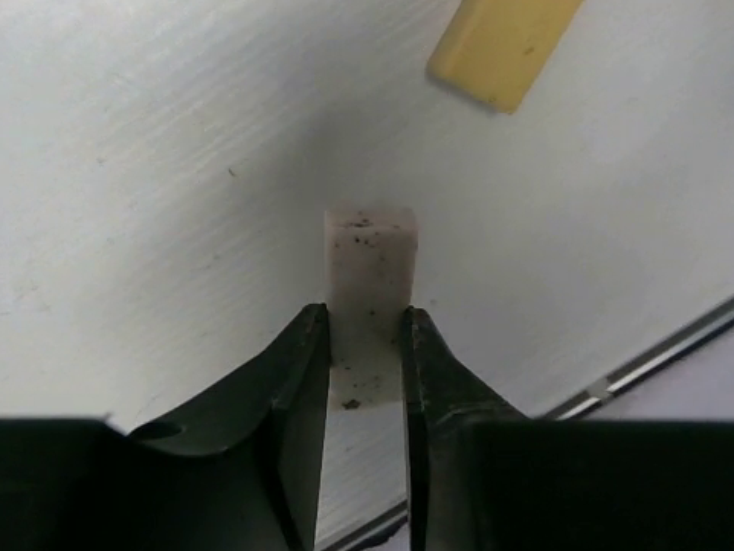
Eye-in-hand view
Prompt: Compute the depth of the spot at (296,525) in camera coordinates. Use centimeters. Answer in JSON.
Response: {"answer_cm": 10.6}

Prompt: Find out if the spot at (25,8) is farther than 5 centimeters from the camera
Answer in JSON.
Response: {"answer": true}

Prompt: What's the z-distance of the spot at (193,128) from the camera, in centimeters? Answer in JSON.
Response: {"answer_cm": 14.2}

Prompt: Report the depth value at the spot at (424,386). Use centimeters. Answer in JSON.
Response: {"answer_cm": 9.3}

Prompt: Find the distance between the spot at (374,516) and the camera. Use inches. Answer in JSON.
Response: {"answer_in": 8.7}

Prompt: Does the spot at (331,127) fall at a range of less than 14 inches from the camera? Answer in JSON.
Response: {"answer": true}

